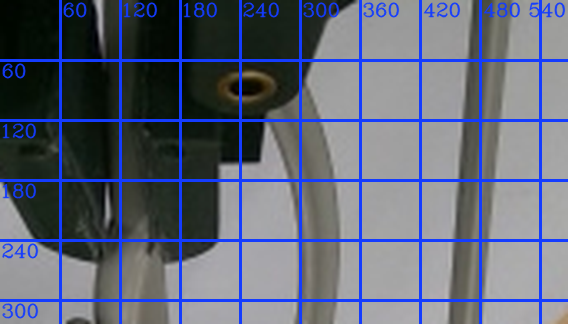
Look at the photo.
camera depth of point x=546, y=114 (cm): 42
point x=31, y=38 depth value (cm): 7
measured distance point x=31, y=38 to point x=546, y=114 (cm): 39
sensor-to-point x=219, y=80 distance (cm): 7
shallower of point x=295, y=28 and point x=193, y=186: point x=295, y=28
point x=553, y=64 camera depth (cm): 41
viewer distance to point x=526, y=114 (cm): 42
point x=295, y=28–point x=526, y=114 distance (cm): 38
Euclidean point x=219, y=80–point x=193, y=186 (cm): 2
